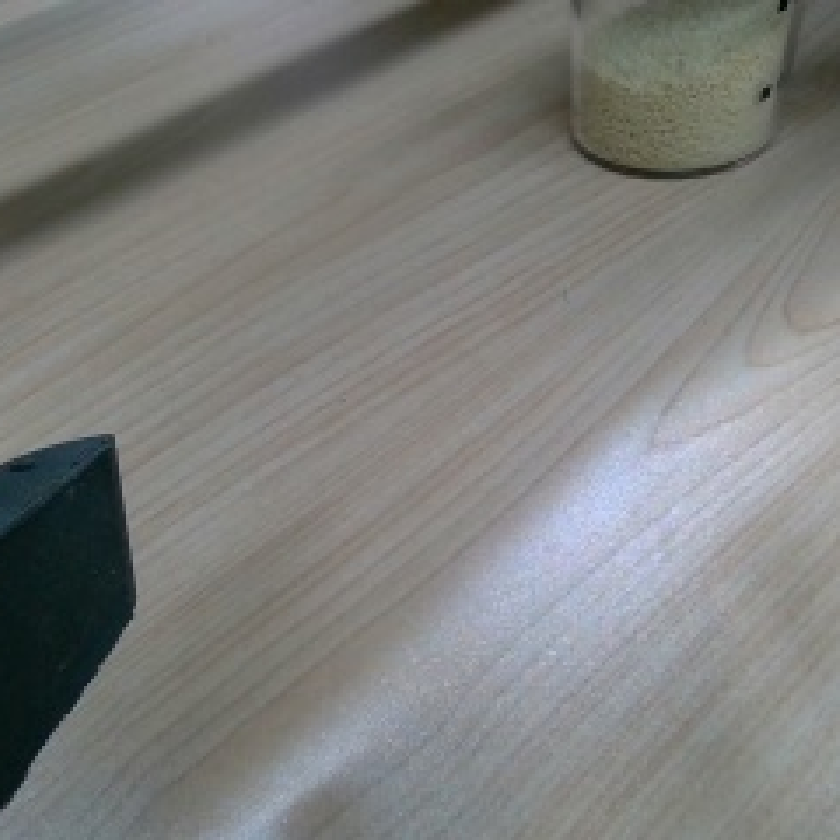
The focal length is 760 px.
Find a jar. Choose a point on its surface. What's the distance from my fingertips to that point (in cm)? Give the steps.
Where the fingertips would meet: at (487, 465), depth ≈ 11.2 cm
Jar: at (677, 61), depth ≈ 18.7 cm
Forward = object depth − fingertip depth = 18.7 − 11.2 = 7.5 cm
Right of the fingertips ≈ 5.4 cm
Down from the fingertips ≈ -9.6 cm
Straight-line distance = √(forward² + right² + down²) = √(7.5² + 5.4² + (-9.6)²) = 13.3 cm
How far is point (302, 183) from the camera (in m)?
0.234
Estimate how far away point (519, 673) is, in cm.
12.1
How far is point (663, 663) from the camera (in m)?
0.118
